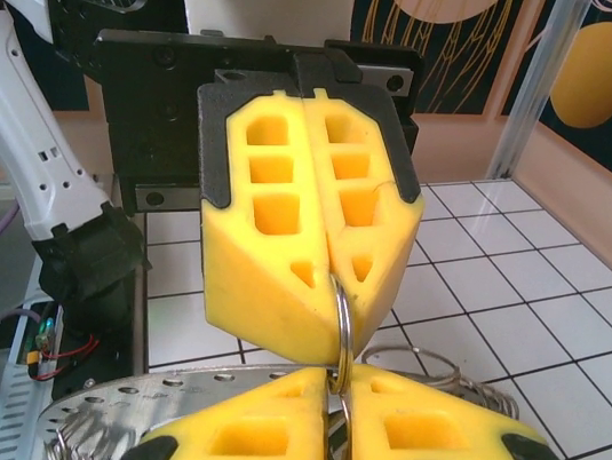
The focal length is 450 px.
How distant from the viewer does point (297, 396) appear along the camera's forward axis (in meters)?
0.077

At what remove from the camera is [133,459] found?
6.1 centimetres

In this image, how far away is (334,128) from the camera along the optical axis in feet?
0.380

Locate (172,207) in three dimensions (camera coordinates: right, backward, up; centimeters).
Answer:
(-4.6, -15.9, 0.8)

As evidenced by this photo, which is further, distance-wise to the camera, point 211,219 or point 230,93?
point 230,93

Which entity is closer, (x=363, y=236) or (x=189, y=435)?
(x=189, y=435)

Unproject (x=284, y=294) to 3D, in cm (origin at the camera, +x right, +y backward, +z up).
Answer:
(-0.4, -8.8, -1.3)

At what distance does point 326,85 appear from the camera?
12.1 centimetres

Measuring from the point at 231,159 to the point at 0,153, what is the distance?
0.371 metres

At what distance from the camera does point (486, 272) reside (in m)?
0.665

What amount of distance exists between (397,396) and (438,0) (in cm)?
77.9

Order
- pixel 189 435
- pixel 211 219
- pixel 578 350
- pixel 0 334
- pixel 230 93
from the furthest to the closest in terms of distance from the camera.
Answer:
1. pixel 578 350
2. pixel 0 334
3. pixel 230 93
4. pixel 211 219
5. pixel 189 435

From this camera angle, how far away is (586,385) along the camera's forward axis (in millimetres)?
524

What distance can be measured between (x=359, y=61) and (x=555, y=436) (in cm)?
48.9

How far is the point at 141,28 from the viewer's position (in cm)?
20.8

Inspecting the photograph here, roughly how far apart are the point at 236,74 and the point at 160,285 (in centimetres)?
49.2

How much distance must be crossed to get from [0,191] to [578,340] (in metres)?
0.835

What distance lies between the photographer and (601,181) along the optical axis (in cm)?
75.1

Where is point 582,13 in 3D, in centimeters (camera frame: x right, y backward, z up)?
(48.2, -75.1, 37.7)

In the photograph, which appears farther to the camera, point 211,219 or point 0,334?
point 0,334

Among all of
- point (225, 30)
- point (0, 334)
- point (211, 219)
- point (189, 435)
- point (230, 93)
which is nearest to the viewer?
point (189, 435)

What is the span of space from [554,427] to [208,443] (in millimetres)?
532

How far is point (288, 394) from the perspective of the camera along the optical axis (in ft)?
0.261
